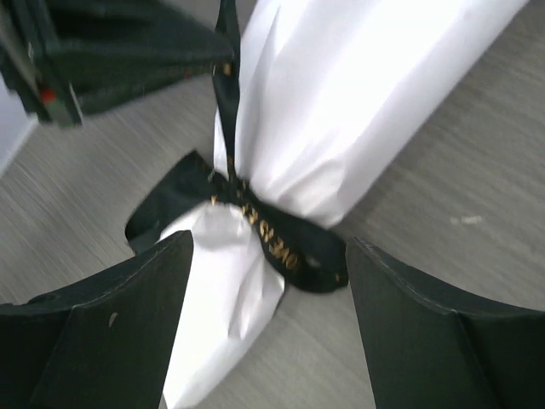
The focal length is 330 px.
| the black ribbon distance (gripper tips) | 9.1 centimeters |
